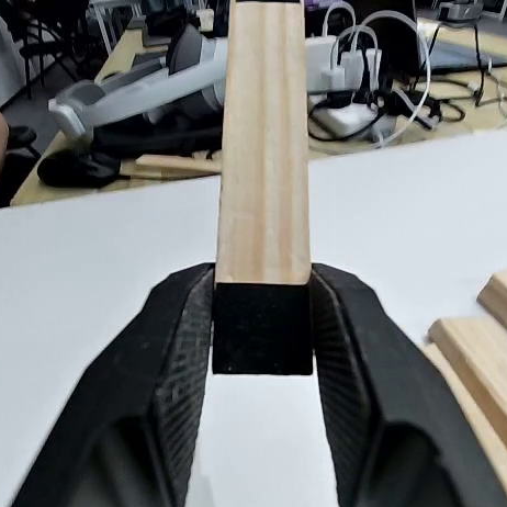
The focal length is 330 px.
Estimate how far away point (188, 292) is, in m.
0.08
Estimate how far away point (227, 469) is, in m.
0.17
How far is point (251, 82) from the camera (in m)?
0.12
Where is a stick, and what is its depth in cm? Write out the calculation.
Location: (263, 145)
Edge pixels: (221, 183), (307, 183)
Size in pixels = 307 − 221 = 86 px
True size ≈ 2.8 cm
Depth = focal length × true size / size in pixels = 330 × 2.8 / 86 = 10.7 cm
